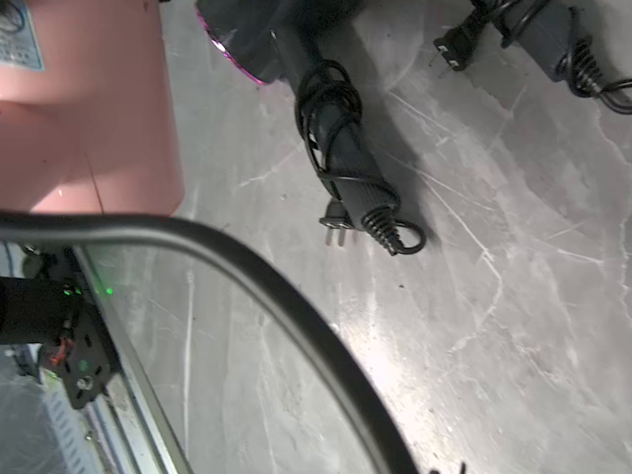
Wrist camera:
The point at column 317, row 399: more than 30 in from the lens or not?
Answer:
nope
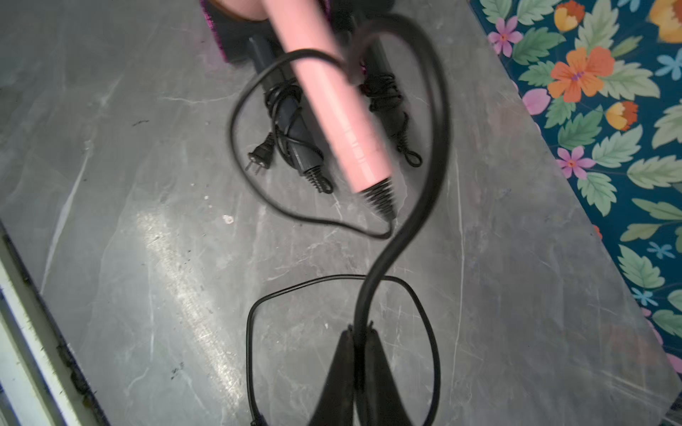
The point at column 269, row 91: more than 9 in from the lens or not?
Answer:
yep
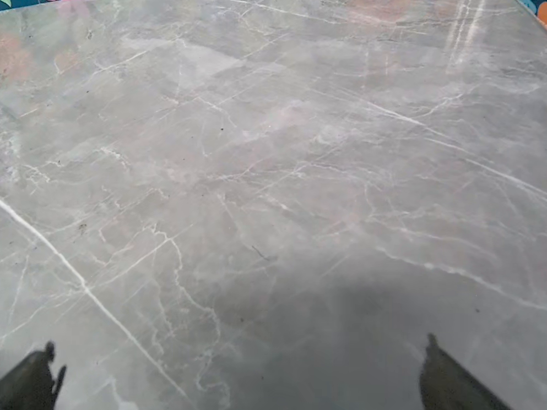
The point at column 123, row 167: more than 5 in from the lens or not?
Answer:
yep
